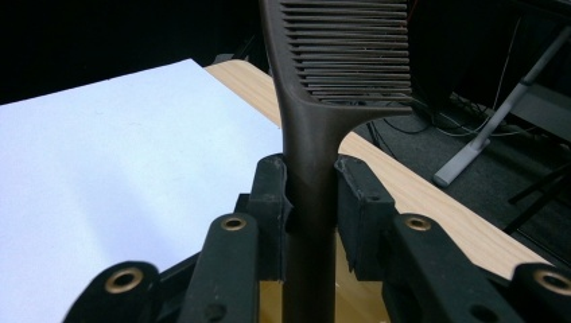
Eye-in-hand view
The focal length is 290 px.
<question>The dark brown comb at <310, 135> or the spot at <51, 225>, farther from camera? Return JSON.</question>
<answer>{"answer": "spot at <51, 225>"}</answer>
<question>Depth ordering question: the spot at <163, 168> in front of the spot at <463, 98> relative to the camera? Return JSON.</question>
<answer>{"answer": true}</answer>
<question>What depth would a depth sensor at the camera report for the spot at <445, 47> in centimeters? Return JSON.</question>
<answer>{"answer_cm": 123.7}</answer>
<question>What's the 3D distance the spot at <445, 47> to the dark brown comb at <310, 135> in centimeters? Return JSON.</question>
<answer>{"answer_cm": 142.0}</answer>
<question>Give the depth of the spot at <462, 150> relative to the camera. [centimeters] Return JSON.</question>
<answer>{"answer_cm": 138.0}</answer>
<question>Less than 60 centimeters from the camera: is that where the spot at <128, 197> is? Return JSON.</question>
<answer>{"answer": true}</answer>
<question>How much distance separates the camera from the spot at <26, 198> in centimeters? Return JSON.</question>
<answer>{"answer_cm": 24.3}</answer>
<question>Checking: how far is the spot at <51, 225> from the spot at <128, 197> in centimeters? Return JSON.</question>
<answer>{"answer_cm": 5.7}</answer>
